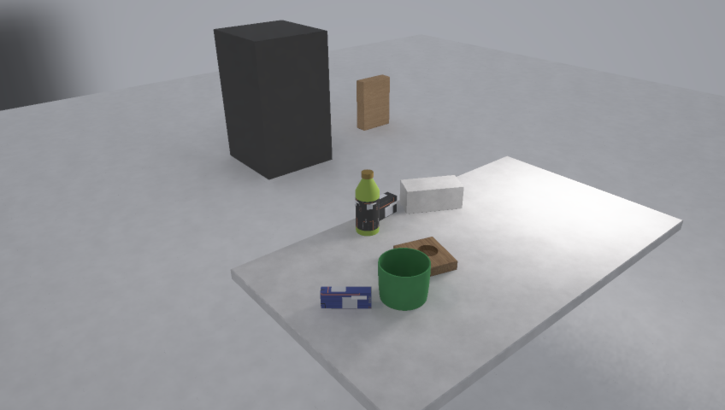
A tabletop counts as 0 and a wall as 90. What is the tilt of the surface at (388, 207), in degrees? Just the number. 90
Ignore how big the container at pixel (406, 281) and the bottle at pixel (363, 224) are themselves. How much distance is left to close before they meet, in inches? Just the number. 7.8
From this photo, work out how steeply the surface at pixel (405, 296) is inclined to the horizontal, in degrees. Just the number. 88
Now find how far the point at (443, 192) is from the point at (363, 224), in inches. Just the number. 9.9
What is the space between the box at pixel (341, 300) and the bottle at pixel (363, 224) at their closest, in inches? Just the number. 10.4
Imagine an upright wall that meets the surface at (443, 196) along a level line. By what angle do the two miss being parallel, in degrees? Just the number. 0
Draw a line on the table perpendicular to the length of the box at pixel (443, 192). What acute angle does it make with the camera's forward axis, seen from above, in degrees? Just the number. 11
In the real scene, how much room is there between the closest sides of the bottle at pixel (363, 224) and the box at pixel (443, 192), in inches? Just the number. 4.1
